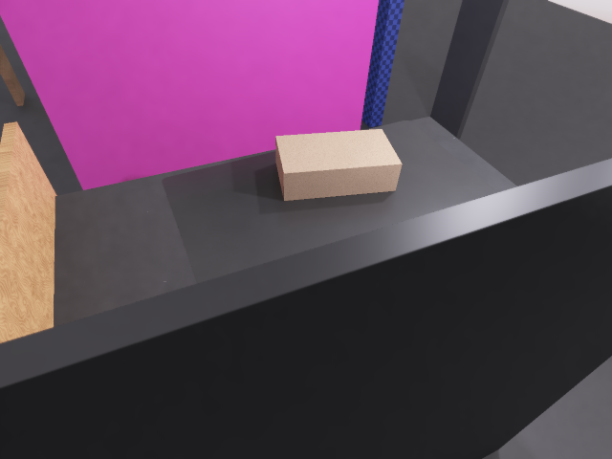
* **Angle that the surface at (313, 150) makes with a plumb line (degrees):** 90
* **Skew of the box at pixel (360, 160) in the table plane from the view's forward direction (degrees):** 78
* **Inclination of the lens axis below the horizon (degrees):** 45
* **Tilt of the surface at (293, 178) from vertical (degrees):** 0
